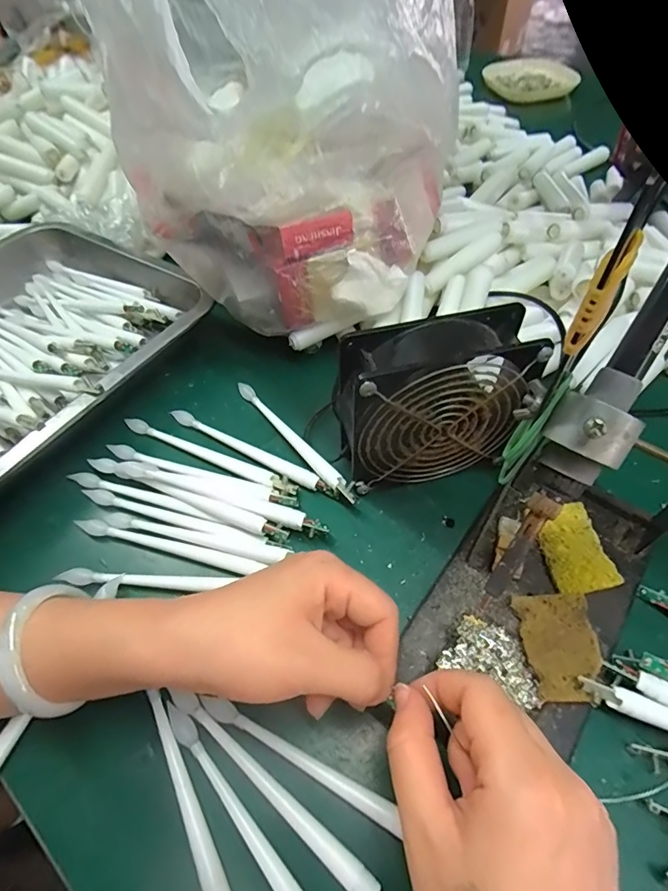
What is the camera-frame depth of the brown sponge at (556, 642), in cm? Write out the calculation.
Edges: (546, 594), (577, 702)
Real size across the view ≈ 6.3 cm
Size in pixels = √((577 - 546)² + (702 - 594)²) = 112 px
Focal length ≈ 460 px
Depth = focal length · real size / size in pixels = 460 · 6.3 / 112 = 25.9 cm
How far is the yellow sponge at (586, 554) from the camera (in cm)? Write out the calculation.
Edges: (564, 504), (610, 589)
Real size across the view ≈ 6.1 cm
Size in pixels = √((610 - 564)² + (589 - 504)²) = 97 px
Depth = focal length · real size / size in pixels = 460 · 6.1 / 97 = 28.9 cm
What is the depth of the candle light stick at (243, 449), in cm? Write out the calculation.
Edges: (170, 411), (333, 493)
Real size across the view ≈ 14.2 cm
Size in pixels = √((333 - 170)² + (493 - 411)²) = 182 px
Depth = focal length · real size / size in pixels = 460 · 14.2 / 182 = 35.9 cm
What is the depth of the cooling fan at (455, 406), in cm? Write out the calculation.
Edges: (331, 400), (549, 359)
Real size across the view ≈ 14.5 cm
Size in pixels = √((549 - 331)² + (400 - 359)²) = 222 px
Depth = focal length · real size / size in pixels = 460 · 14.5 / 222 = 30.0 cm
